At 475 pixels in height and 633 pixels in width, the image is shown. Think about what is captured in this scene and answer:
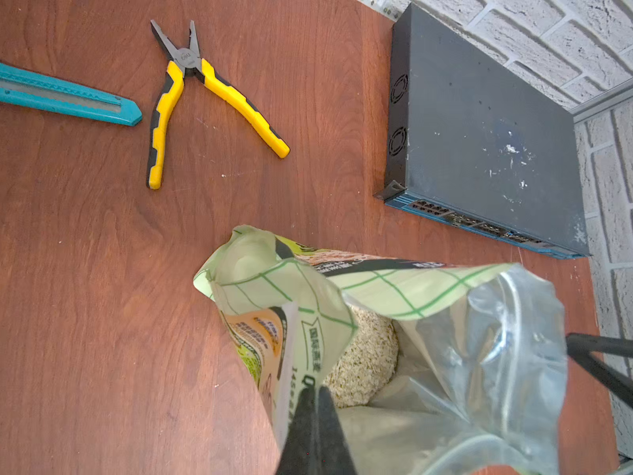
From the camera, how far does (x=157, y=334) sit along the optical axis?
0.781 feet

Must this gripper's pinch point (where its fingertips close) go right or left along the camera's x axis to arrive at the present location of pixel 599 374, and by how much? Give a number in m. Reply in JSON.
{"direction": "right", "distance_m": 0.206}

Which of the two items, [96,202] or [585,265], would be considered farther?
[585,265]

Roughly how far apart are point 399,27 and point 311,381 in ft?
1.637

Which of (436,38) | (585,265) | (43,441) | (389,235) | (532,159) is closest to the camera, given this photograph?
(43,441)

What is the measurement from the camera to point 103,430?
211 mm

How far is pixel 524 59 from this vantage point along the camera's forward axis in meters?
0.543

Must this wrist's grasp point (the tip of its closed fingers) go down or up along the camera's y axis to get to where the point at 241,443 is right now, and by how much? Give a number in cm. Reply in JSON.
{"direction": "down", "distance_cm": 13.1}

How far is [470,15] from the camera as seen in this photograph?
1.544ft

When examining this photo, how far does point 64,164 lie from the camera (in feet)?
0.766

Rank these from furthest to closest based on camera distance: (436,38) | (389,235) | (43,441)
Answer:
(436,38), (389,235), (43,441)

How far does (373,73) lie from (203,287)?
1.220 feet

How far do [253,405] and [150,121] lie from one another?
283 mm

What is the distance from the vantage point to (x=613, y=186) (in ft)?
1.947

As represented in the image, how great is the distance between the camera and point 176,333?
244 millimetres

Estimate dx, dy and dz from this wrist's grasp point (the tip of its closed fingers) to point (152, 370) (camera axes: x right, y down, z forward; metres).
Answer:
(-0.145, 0.057, 0.138)

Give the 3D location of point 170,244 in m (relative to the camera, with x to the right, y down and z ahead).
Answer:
(-0.140, 0.006, 0.255)

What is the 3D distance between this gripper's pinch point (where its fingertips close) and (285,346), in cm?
2.2

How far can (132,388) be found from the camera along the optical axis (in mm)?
224

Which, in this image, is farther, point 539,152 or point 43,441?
point 539,152

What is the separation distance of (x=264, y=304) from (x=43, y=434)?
22.3cm

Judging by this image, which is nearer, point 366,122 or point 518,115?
point 366,122

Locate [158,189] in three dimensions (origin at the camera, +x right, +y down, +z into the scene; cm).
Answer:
(-15.3, -4.3, 25.9)

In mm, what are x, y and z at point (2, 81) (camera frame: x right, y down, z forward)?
(-252, -118, 218)

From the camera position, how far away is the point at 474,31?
0.496 m

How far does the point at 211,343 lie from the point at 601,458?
2.409ft

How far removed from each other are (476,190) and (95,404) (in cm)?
48.7
